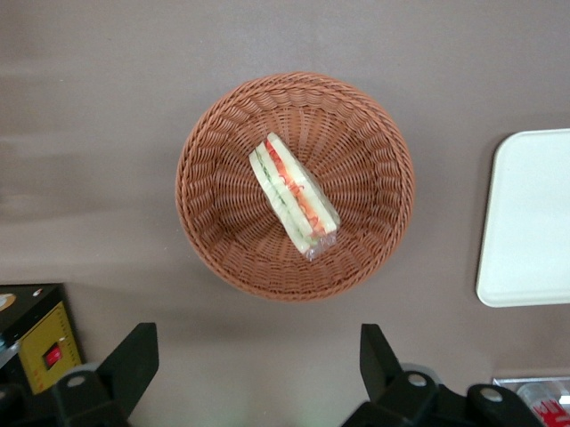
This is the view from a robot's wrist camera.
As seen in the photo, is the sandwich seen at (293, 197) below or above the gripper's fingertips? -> above
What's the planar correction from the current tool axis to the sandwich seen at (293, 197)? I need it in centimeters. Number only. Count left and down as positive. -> -2.0, -3.9
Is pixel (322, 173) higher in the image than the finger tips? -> yes
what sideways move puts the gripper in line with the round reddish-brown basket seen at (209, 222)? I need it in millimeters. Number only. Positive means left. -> +90
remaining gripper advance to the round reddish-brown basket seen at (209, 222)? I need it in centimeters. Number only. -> 30.5
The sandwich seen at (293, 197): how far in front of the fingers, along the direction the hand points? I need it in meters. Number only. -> 0.228
